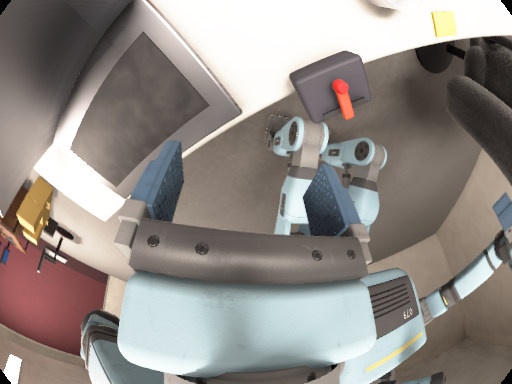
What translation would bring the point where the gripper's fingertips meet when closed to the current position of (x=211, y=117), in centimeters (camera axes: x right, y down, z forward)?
(-7.6, -12.0, 18.3)

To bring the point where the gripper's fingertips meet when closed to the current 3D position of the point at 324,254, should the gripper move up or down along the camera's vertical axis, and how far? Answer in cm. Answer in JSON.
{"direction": "down", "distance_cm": 3.9}

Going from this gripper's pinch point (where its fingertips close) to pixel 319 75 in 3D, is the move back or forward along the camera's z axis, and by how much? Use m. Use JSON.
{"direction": "forward", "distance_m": 0.096}

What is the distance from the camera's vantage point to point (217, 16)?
7.46 inches

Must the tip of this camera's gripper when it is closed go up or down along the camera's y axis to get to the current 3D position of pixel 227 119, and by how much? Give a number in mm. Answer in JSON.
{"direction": "up", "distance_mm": 117}

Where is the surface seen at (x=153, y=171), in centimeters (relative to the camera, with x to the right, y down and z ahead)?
(-5.3, -1.1, 8.6)

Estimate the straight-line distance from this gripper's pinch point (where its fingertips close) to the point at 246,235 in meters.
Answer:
0.070

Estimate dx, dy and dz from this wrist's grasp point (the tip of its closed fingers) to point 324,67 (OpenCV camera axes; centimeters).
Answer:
(10.5, -16.9, 9.0)

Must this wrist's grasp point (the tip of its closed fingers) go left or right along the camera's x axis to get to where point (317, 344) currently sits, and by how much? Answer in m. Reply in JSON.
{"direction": "right", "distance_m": 0.024}

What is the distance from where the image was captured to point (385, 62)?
29.80 inches

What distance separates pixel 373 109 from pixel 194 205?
1688 mm

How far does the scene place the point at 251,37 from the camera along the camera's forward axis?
222mm

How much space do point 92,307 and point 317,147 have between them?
648.5cm

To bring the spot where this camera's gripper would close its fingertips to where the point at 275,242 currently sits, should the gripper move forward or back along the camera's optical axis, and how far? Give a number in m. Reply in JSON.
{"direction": "back", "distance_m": 0.062}

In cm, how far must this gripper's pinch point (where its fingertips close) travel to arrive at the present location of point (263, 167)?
127.7

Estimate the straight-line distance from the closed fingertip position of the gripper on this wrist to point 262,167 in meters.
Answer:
1.277

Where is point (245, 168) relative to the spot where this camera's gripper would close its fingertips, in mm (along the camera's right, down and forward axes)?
(-74, -162, 1262)

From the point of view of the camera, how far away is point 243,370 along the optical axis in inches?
1.42

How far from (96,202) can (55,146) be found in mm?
254

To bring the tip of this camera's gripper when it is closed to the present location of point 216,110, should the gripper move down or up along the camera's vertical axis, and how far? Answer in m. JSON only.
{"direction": "up", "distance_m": 0.129}
